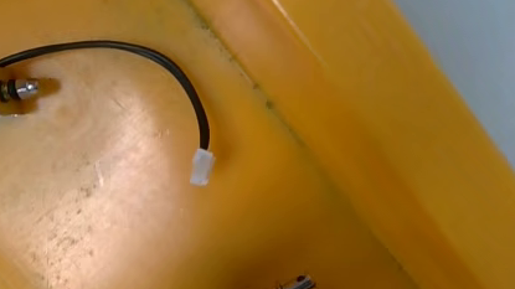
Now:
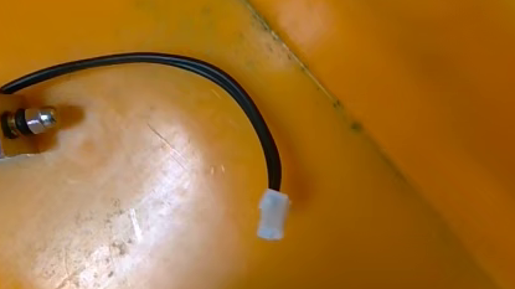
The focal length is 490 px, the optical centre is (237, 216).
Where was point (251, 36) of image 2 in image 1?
[191, 32]
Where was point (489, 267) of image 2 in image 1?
[362, 213]
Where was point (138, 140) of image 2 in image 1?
[103, 108]
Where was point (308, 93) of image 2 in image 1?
[233, 78]
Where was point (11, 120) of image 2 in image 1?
[4, 88]
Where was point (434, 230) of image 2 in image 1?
[324, 184]
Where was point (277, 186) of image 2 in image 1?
[205, 146]
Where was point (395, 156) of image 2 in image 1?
[296, 128]
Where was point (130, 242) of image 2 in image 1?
[95, 187]
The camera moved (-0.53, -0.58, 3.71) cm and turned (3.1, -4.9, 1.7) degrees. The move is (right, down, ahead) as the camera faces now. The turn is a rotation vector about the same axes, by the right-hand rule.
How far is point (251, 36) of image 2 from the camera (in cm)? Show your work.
Same point in image 1: (191, 32)
Lens distortion: small
With the camera's turn undone = (191, 32) rotated by (-3.1, 4.9, -1.7) degrees = (229, 63)
Parallax in y = 63 - 36 = 27 px
Pixels from centre = 63 - 216 = -153 px
Depth = (focal length * move down - pixels from centre * move ahead) / parallax = (490 * (-0.58) - (-153) * 3.71) / 27 = (-284.2 - (-567.63)) / 27 = 283.43 / 27 = 10.5 cm
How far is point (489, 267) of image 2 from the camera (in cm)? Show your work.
Same point in image 1: (362, 213)
Lens distortion: small
With the camera's turn undone = (362, 213) rotated by (-3.1, 4.9, -1.7) degrees = (408, 235)
Parallax in x = 408 - 489 = -81 px
Pixels from centre = 408 - 237 = 171 px
Depth = (focal length * move right - pixels from centre * move ahead) / parallax = (490 * (-0.53) - 171 * 3.71) / (-81) = (-259.7 - 634.41) / (-81) = -894.11 / (-81) = 11.0 cm
